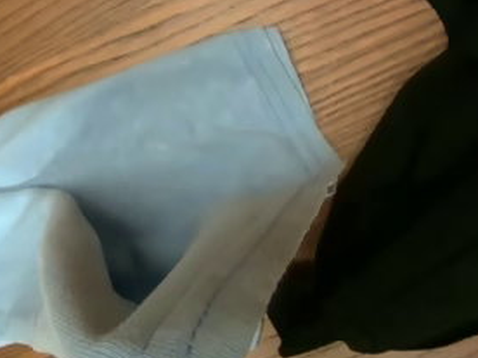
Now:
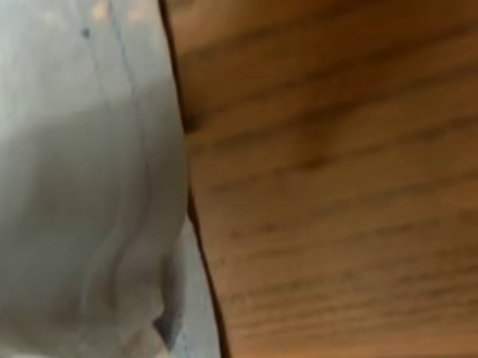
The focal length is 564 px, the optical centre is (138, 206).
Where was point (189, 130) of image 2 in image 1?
out of view
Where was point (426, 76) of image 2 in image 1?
out of view
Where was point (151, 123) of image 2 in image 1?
out of view
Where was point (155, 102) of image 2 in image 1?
out of view
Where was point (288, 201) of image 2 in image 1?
out of view
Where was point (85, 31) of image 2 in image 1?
out of view
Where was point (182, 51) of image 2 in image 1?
out of view
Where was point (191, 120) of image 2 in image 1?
out of view
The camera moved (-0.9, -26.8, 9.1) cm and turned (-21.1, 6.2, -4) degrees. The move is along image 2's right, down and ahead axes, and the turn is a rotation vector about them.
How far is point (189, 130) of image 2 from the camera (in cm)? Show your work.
In image 1: out of view, so can't triangulate
Depth by eye ≈ 12.2 cm
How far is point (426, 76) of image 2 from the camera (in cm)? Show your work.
In image 1: out of view, so can't triangulate
Depth by eye ≈ 10.8 cm
